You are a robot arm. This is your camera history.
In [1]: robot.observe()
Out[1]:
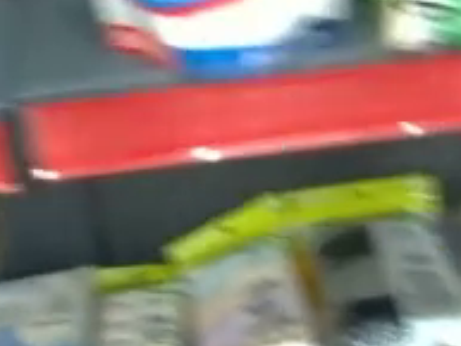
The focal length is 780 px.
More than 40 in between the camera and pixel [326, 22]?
No
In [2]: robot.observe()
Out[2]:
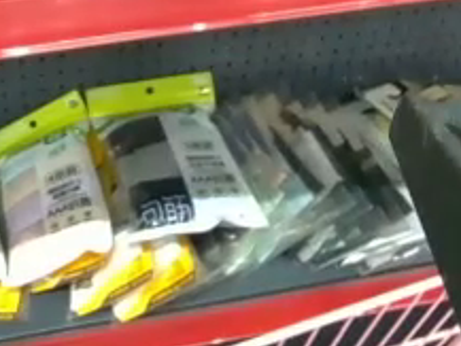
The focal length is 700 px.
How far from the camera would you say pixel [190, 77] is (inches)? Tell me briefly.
Depth: 35.2 in.
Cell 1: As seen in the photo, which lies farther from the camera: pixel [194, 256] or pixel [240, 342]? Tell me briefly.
Pixel [194, 256] is further.
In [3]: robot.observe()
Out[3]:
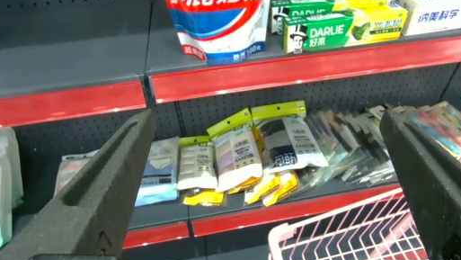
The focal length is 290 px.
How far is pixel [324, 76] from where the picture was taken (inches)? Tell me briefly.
17.7 in or so.
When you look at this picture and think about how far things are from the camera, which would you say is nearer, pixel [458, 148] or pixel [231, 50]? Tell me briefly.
Pixel [231, 50] sits closer.
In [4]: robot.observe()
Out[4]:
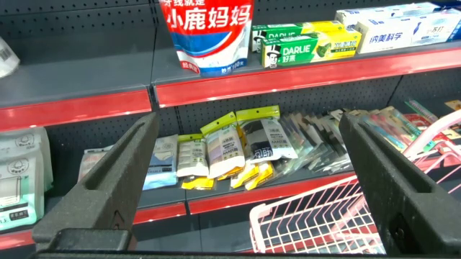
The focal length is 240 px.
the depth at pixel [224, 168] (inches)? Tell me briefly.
29.4 in from the camera.
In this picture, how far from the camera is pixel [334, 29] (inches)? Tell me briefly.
That's 18.1 in.
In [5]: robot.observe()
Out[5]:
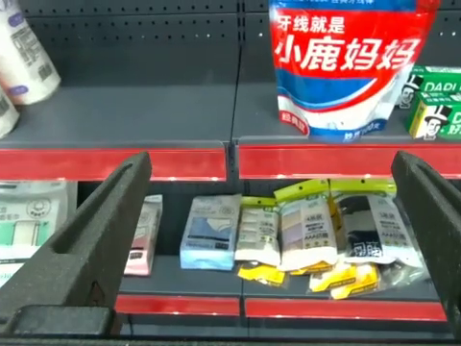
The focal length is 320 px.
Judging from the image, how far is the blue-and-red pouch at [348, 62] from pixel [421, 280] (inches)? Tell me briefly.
approx 22.9 in
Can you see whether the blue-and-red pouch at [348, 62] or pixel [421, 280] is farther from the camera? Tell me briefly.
Pixel [421, 280] is the more distant one.
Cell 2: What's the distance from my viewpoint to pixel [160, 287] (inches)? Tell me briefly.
I'd estimate 29.4 in.
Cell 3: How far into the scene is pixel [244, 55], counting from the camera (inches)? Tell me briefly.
Close to 16.8 in.
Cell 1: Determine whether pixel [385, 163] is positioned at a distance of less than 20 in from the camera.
No
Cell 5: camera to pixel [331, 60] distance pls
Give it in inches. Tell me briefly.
Depth: 11.7 in.
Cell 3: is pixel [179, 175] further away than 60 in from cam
No
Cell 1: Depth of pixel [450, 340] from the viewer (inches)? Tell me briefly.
About 28.2 in from the camera.
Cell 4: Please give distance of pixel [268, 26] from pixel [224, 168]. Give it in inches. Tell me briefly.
roughly 17.1 in
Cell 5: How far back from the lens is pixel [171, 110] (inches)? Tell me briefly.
It's about 16.9 in away.
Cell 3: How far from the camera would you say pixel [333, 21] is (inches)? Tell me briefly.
Around 16.5 in.
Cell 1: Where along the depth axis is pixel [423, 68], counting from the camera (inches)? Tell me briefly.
Depth: 17.3 in.
